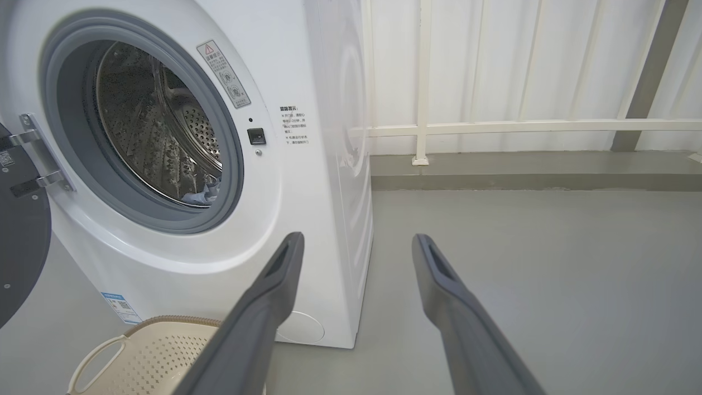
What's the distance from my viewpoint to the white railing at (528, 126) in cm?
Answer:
About 102.5 cm
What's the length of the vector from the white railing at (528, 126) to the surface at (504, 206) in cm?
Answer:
About 33.0 cm
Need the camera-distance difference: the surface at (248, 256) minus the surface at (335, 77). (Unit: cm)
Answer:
About 8.0 cm
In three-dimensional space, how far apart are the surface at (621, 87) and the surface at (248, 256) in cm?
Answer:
About 135.0 cm
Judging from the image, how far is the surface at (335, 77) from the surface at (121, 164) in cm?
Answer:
About 44.3 cm
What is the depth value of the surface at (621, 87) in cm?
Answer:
About 94.6 cm
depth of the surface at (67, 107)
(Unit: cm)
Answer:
About 39.8 cm
